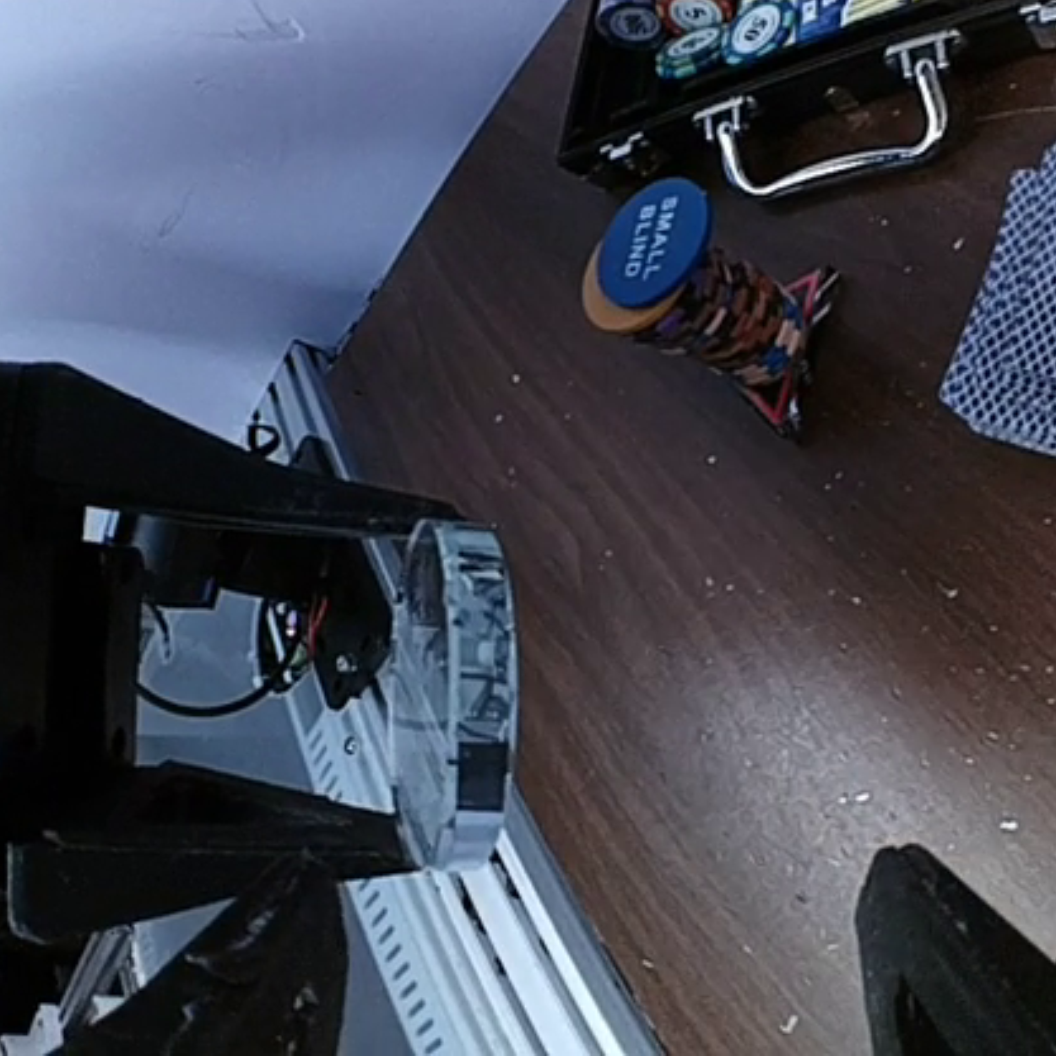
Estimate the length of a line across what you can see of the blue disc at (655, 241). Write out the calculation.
Actual size: about 4.7 cm
Endpoints: (616, 301), (693, 185)
Size in the image = sqrt((693 - 616)^2 + (301 - 185)^2) = 139 px
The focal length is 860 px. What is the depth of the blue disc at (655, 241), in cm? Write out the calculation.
Distance = focal length * actual size / size in the image = 860 * 4.7 / 139 = 29.1 cm
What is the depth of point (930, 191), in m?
0.296
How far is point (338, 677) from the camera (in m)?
0.468
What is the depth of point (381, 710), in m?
0.441
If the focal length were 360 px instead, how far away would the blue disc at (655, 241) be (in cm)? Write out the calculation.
Distance = focal length * actual size / size in the image = 360 * 4.7 / 139 = 12.2 cm
